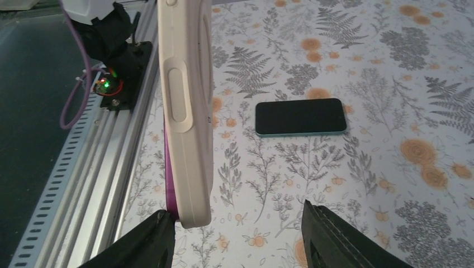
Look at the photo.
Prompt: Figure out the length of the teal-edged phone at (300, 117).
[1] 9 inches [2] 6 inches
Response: [2] 6 inches

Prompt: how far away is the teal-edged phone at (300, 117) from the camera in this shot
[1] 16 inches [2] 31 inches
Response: [1] 16 inches

